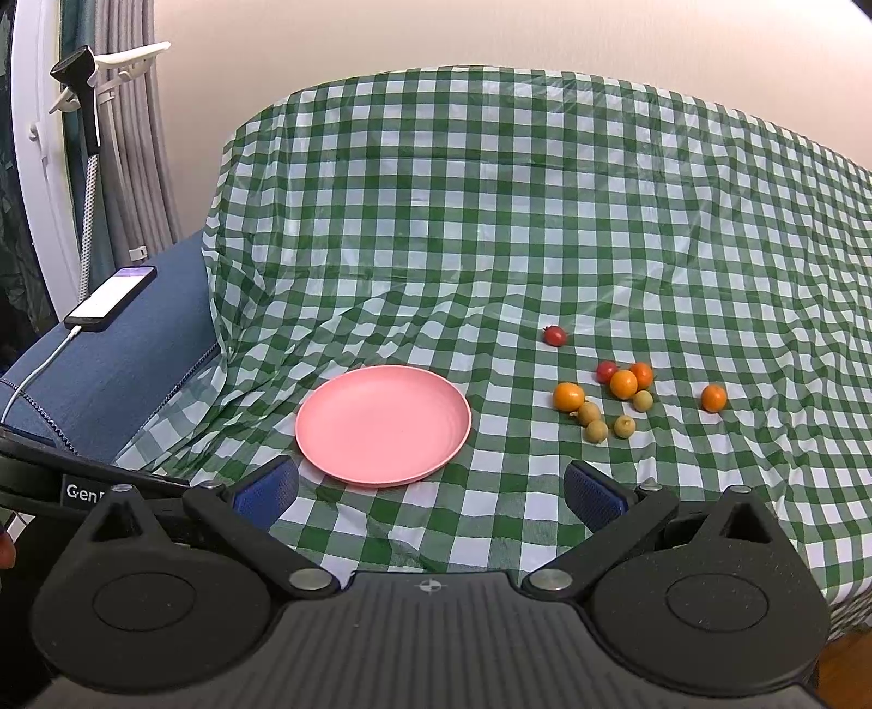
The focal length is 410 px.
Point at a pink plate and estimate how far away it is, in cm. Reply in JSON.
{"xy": [388, 424], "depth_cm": 47.3}
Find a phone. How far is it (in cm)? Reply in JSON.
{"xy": [110, 299], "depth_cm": 40.3}
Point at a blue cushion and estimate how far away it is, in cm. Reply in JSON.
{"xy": [113, 377], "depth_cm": 36.1}
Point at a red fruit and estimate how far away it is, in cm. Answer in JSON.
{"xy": [555, 336], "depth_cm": 59.3}
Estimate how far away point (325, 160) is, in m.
0.69
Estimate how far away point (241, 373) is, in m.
0.54
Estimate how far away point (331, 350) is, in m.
0.60
